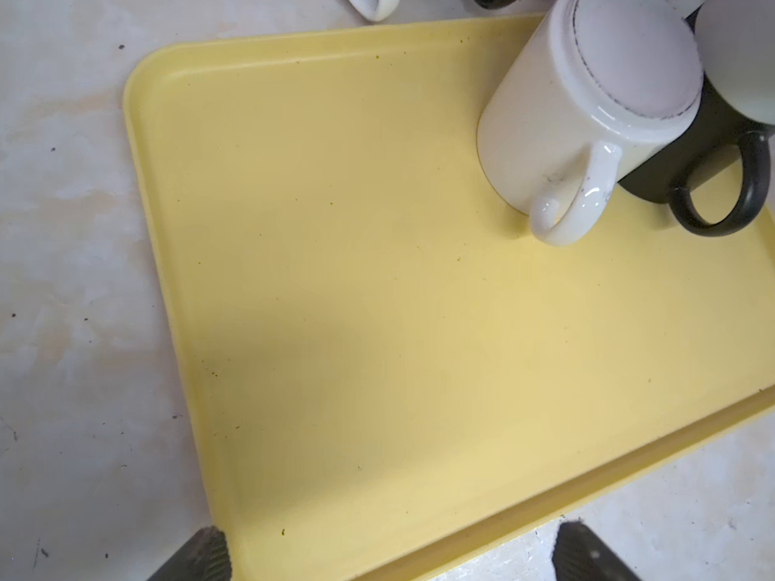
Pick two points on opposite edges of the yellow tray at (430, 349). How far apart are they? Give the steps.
Physical size ≈ 27.4 cm
Edges: (417, 24), (544, 523)
Size in pixels = √((544 − 417)² + (523 − 24)²) = 515 px
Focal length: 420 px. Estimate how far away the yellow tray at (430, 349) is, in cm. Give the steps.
Depth = focal length × physical size ÷ size in pixels = 420 × 27.4 ÷ 515 = 22.3 cm
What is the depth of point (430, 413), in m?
0.216
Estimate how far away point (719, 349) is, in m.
0.266
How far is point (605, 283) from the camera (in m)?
0.257
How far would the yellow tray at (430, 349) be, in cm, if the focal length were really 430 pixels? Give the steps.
Depth = focal length × physical size ÷ size in pixels = 430 × 27.4 ÷ 515 = 22.9 cm
